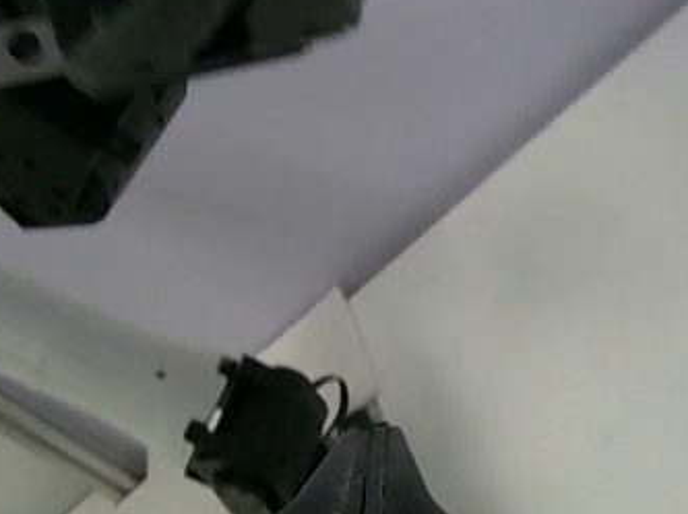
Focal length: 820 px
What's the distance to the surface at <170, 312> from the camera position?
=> 0.787 metres
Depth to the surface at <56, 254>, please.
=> 0.748 metres
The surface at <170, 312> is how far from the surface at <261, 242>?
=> 0.112 metres
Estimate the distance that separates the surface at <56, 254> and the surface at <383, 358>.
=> 0.309 metres
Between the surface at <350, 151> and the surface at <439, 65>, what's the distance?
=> 0.107 metres
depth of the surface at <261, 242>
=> 0.767 metres
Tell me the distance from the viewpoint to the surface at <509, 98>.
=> 0.738 metres
